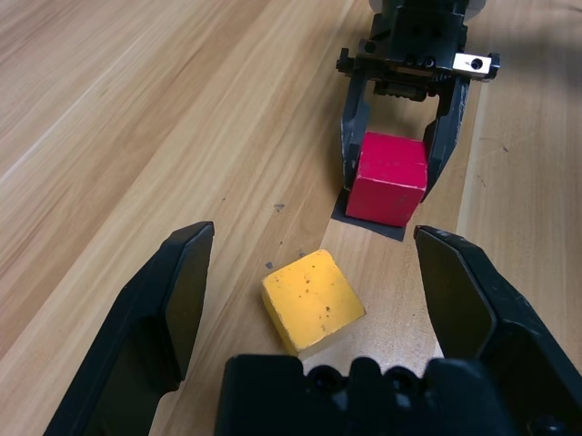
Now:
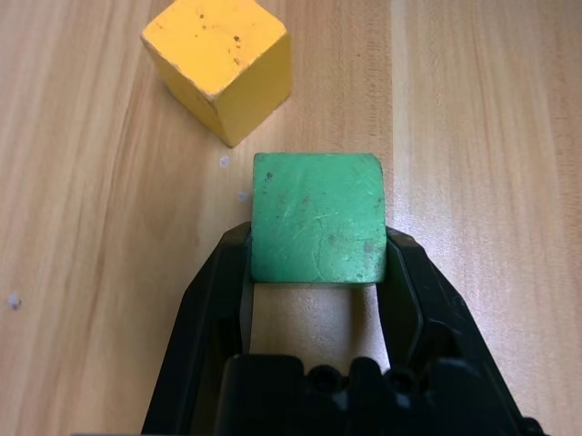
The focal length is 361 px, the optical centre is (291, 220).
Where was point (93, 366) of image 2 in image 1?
out of view
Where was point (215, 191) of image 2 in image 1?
hidden
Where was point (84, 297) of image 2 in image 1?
out of view
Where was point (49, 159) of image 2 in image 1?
hidden
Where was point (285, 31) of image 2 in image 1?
[363, 314]
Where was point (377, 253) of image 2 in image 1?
out of view
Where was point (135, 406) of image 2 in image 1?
out of view
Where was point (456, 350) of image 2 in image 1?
on the gripper
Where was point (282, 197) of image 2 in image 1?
out of view
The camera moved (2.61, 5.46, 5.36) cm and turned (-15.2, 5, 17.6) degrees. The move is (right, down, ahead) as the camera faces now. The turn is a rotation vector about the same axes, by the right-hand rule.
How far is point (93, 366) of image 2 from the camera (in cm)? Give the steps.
Same point in image 1: out of view, so can't triangulate
Estimated depth ≈ 13.3 cm
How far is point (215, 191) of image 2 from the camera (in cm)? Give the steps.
Same point in image 1: hidden, so can't triangulate
Estimated depth ≈ 15.0 cm
